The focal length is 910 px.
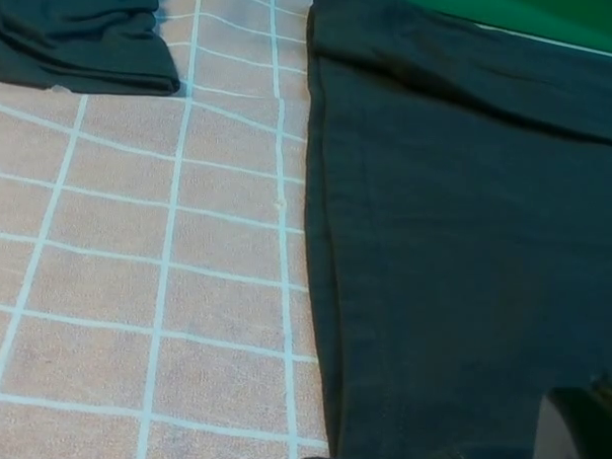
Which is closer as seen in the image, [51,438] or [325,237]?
[51,438]

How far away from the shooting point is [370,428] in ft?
1.021

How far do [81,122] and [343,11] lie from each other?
0.228 metres

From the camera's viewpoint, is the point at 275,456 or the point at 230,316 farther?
the point at 230,316

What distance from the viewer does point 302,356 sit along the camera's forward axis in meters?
0.332

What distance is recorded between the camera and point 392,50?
0.546 m

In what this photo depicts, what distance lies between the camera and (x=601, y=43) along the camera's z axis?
0.677m

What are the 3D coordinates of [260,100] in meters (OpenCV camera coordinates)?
(-0.024, -0.068, 0.483)

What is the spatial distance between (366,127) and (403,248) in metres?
0.103

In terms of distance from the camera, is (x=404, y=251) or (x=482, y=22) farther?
(x=482, y=22)

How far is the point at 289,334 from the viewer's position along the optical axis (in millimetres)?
340

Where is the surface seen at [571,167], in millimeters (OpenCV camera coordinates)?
(145, -34, 508)

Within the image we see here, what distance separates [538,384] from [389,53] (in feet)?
0.826

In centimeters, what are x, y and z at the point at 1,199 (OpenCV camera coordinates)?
(-12.1, -1.2, 36.0)

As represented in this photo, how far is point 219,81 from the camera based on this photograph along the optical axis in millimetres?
491

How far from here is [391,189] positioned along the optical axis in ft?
1.446

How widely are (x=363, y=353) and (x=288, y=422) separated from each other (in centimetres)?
5.0

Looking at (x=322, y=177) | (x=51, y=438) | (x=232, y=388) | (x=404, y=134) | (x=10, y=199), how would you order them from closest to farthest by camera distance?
(x=51, y=438), (x=232, y=388), (x=10, y=199), (x=322, y=177), (x=404, y=134)

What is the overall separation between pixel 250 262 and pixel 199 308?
0.124ft

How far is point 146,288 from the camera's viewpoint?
34.0 centimetres

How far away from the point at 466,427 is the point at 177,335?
10.7cm

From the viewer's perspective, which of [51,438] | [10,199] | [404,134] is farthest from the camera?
[404,134]

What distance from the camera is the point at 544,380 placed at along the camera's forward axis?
1.173 ft
